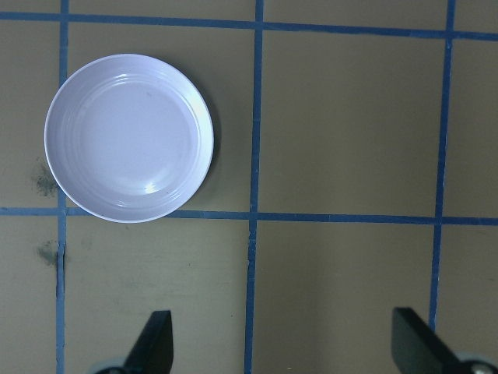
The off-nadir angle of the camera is 3 degrees.
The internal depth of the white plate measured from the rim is 22 millimetres.
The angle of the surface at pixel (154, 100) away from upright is 87 degrees.
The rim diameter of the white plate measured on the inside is 190 millimetres.
